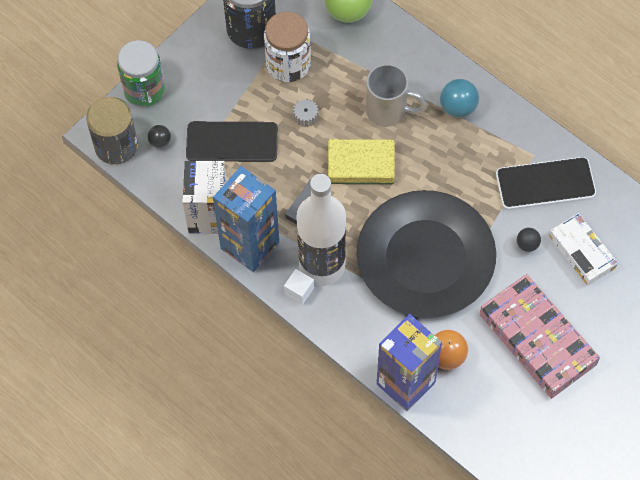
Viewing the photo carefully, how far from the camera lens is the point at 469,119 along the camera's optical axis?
2.828m

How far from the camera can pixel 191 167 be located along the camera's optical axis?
265.9cm

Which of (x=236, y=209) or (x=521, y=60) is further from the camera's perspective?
(x=521, y=60)

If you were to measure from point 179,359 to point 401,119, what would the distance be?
2.572ft

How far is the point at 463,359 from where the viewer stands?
2.606m

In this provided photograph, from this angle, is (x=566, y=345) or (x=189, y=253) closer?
(x=566, y=345)

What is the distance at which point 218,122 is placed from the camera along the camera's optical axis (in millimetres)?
2819

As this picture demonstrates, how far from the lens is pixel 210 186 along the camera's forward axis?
8.677 feet

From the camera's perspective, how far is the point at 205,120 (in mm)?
2831

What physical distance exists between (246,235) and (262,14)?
42.7 cm

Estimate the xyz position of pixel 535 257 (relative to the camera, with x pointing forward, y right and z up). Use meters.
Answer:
(2.720, 0.354, -0.029)

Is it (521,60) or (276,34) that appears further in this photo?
(521,60)

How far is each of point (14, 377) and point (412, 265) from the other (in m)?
0.990

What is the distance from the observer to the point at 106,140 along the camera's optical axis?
271.3cm

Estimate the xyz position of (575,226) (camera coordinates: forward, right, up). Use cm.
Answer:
(271.4, 41.9, 2.2)

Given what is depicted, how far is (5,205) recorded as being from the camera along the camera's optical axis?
345.9 centimetres

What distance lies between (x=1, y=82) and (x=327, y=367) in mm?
963
